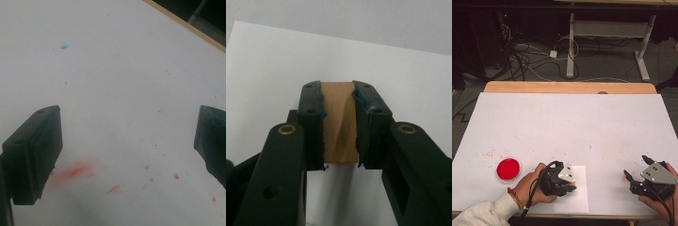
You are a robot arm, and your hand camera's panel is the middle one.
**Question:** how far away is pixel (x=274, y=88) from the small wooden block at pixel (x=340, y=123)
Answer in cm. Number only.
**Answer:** 4.4

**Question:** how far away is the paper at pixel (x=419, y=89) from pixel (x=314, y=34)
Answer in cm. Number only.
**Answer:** 6.9

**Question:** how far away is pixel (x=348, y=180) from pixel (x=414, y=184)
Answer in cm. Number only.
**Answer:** 4.8

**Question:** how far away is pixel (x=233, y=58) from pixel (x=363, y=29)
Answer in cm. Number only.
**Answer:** 8.0

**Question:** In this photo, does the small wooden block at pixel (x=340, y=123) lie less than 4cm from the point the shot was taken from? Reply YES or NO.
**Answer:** NO

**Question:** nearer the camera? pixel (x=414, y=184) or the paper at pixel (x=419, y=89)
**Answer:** pixel (x=414, y=184)

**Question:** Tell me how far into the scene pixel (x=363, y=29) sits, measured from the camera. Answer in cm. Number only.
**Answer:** 12.4

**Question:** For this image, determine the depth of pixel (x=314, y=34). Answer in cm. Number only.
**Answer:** 12.2

